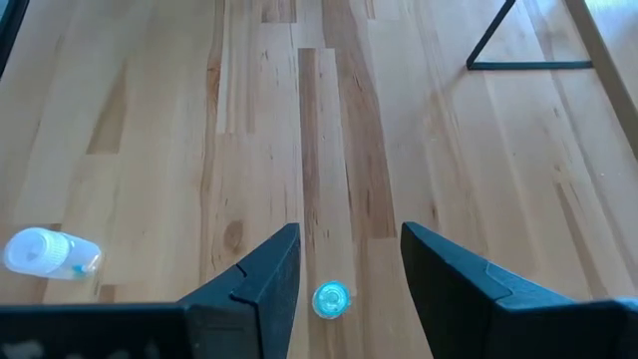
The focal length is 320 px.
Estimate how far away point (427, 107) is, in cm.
36.8
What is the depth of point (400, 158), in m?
0.34
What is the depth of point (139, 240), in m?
0.29
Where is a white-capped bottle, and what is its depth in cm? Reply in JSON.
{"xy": [47, 253], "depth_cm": 22.8}
